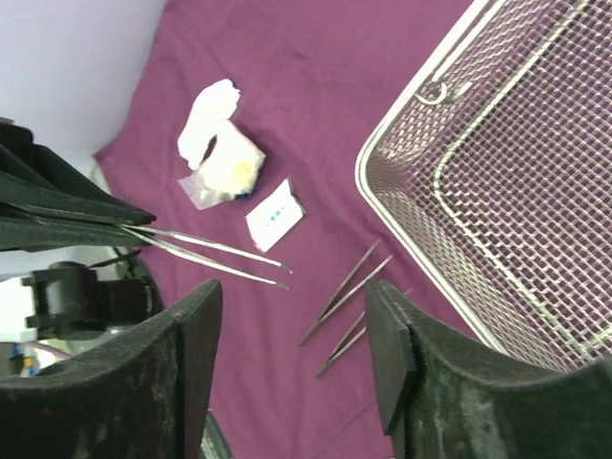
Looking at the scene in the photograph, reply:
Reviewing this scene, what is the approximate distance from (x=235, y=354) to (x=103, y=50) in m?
0.474

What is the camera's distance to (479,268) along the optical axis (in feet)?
0.920

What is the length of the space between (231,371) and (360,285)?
0.202 meters

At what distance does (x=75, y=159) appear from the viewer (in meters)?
0.702

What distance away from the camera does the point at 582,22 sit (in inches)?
9.77

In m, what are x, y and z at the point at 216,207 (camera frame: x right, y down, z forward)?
(-0.102, -0.025, 0.484)

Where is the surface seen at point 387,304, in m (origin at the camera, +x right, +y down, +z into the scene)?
(0.022, 0.021, 0.113)

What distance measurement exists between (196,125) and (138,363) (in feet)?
1.502

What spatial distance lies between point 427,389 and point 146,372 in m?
0.052

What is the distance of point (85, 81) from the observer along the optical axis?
621mm

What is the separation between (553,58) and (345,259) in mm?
207

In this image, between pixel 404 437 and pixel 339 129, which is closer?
pixel 404 437

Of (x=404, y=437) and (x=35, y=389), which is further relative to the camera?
(x=404, y=437)

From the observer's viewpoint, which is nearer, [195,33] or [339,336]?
[339,336]

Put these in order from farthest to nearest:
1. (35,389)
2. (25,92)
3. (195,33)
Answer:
(25,92), (195,33), (35,389)

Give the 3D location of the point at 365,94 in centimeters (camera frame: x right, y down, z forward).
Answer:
(5.1, -11.4, 35.5)

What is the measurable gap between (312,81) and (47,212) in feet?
0.945

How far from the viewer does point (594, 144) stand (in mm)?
241

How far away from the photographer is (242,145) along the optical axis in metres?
0.415

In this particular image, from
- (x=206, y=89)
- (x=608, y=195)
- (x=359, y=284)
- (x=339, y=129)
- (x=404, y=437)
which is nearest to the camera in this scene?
(x=404, y=437)

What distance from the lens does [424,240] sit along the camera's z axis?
0.857 ft

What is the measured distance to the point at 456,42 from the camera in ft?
0.774

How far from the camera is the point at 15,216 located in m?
0.162
